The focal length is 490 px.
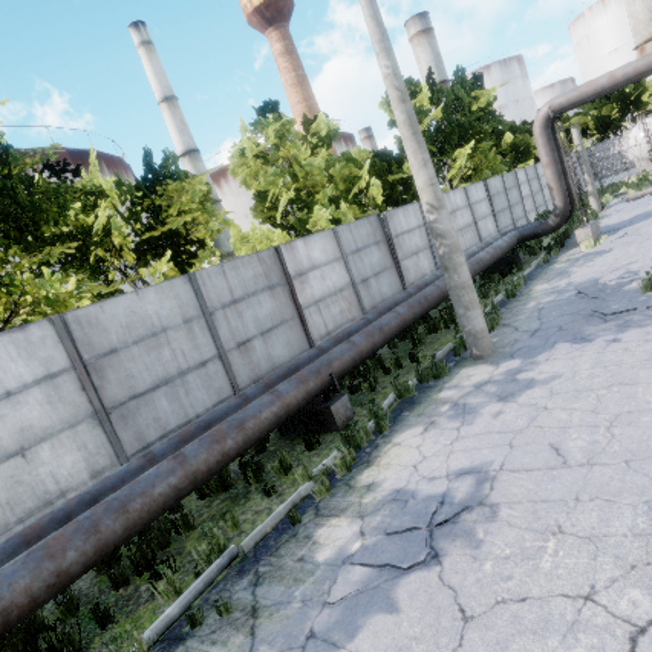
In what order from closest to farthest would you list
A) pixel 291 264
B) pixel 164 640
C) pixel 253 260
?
pixel 164 640 → pixel 253 260 → pixel 291 264

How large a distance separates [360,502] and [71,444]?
17.0 feet

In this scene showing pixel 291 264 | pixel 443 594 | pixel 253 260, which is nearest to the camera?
pixel 443 594

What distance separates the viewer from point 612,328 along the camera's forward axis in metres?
8.86

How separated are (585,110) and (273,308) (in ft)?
186

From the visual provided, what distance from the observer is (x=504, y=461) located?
589 centimetres

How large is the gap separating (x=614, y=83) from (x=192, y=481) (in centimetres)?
1810

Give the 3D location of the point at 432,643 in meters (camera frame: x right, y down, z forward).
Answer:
(0.83, 2.49, 3.75)

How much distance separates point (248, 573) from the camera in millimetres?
5620

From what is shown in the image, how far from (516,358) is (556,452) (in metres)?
3.73

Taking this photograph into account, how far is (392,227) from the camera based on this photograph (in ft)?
57.5

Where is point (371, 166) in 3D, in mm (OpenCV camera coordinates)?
(2118, -7414, 22965)

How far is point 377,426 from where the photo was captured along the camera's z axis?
805cm

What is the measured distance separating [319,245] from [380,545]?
34.3 ft

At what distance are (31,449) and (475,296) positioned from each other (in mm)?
8305

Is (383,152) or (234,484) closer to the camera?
(234,484)

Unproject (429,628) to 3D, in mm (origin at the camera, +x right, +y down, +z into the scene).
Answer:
(843, 2464, 3900)

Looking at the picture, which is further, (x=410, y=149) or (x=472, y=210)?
(x=472, y=210)

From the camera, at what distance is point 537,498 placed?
16.3ft

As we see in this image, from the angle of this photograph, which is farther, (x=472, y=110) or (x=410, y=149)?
(x=472, y=110)

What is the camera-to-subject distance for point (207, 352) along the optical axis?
10657 mm

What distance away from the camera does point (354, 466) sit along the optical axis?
7316mm

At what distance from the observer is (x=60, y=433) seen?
27.0 feet
